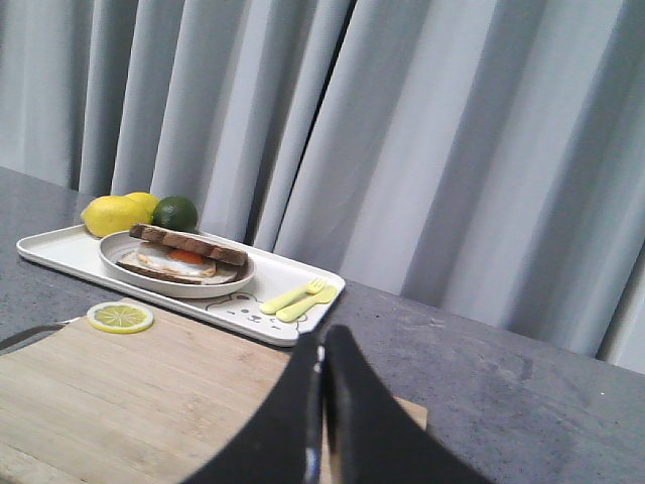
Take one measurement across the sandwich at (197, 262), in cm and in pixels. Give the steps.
Real size ~ 13.4 cm
Edge pixels: (136, 247), (240, 273)
Apparent size = sqrt((240 - 136)**2 + (273 - 247)**2) = 107 px
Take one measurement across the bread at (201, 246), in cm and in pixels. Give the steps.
Real size ~ 14.5 cm
Edge pixels: (131, 227), (246, 259)
Apparent size = sqrt((246 - 131)**2 + (259 - 227)**2) = 119 px
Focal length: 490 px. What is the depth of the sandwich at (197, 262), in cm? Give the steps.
Distance from the camera = focal length * real size / apparent size = 490 * 13.4 / 107 = 61.4 cm
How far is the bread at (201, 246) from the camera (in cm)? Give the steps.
Distance from the camera = focal length * real size / apparent size = 490 * 14.5 / 119 = 59.7 cm
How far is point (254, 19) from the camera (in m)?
0.78
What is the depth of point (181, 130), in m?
0.86
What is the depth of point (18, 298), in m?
0.50
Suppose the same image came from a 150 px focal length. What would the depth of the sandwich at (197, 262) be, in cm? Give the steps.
Distance from the camera = focal length * real size / apparent size = 150 * 13.4 / 107 = 18.8 cm
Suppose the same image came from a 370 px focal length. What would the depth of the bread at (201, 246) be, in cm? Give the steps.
Distance from the camera = focal length * real size / apparent size = 370 * 14.5 / 119 = 45.1 cm
